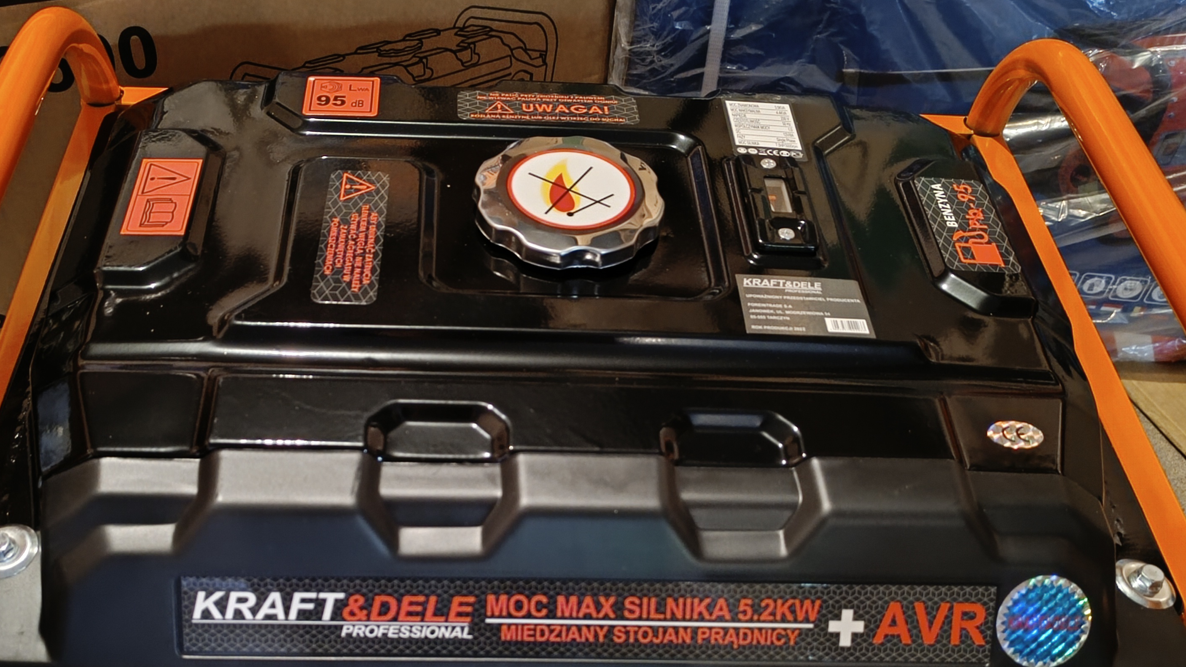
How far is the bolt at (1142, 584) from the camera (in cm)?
52.3
